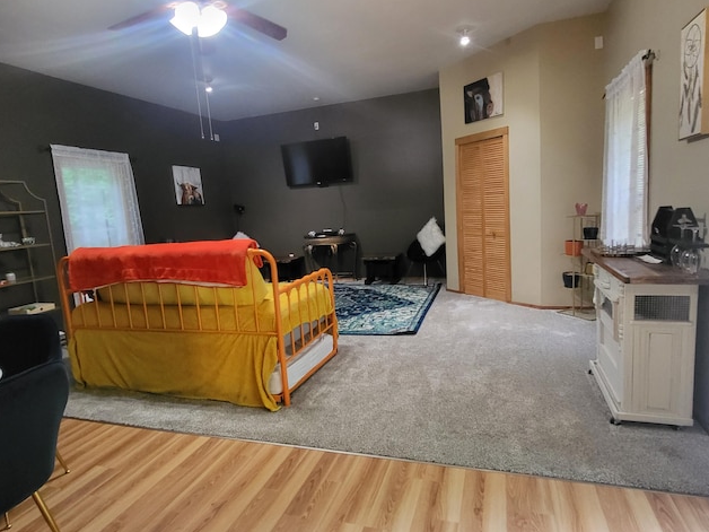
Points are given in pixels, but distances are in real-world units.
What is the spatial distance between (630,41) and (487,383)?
2.88 m

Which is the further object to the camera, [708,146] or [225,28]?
[225,28]

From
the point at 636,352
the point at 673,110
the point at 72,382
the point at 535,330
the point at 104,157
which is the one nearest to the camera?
the point at 636,352

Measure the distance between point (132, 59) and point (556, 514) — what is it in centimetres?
508

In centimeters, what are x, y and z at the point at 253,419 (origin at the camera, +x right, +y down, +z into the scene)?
(-62, 94, 248)

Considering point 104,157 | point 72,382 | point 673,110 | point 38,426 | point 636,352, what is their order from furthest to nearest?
point 104,157
point 72,382
point 673,110
point 636,352
point 38,426

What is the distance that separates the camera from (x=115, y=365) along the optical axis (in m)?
2.95

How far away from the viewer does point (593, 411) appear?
2327 millimetres

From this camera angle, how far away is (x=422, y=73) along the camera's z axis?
210 inches

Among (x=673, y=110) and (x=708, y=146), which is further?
(x=673, y=110)

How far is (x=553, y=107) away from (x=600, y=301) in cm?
242

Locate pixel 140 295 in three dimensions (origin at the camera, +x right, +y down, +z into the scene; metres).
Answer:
(-1.47, 0.20, 2.79)

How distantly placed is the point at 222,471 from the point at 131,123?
5.03 m

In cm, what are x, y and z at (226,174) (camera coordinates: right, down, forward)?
(-233, -167, 739)

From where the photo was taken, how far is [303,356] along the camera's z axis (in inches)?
114

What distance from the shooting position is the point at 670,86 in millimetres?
2520

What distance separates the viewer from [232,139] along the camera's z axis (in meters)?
7.32

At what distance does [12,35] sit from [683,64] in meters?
5.00

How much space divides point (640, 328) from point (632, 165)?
162 cm

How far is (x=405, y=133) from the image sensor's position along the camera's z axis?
632 cm

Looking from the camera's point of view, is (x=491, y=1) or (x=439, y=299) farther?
(x=439, y=299)

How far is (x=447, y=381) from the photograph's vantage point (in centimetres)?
282

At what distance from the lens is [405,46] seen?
4.38 metres
